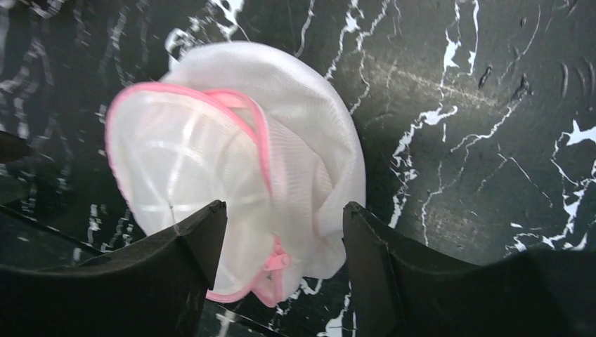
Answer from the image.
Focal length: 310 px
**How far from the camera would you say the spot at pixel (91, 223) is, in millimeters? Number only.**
290

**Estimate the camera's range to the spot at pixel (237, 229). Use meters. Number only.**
0.203

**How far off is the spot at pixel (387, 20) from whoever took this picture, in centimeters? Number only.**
19.3

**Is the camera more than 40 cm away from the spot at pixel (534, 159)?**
No.

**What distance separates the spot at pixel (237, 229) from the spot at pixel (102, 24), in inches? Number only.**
8.2

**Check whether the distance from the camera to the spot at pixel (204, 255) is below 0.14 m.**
Yes.

